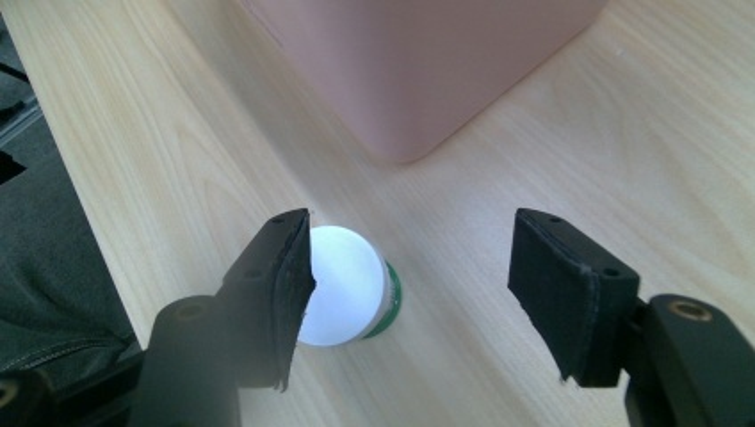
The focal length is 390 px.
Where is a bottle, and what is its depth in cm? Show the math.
Pixel: (344, 285)
Edges: (346, 343), (359, 233)
Size in the image = sqrt((359 - 346)^2 + (343 - 233)^2) = 111 px
True size: about 3.6 cm
Distance = focal length * true size / size in the image = 390 * 3.6 / 111 = 12.6 cm
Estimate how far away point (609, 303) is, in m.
0.068
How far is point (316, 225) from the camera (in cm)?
19.6
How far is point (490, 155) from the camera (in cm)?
19.0
